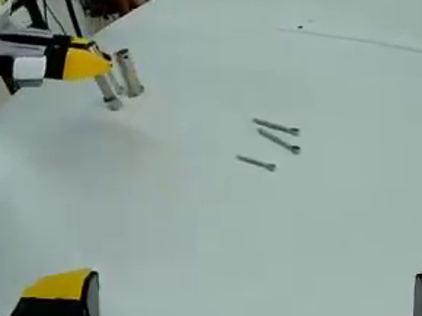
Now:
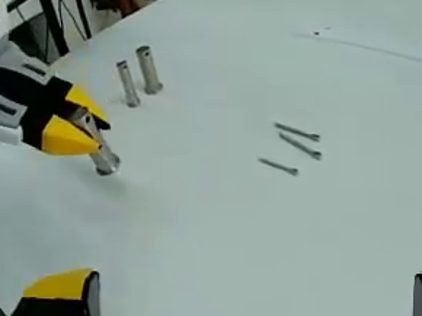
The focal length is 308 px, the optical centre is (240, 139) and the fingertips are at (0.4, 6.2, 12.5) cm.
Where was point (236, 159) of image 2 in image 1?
[222, 157]
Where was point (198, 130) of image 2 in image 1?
[180, 129]
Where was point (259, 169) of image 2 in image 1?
[241, 167]
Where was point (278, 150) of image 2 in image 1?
[257, 146]
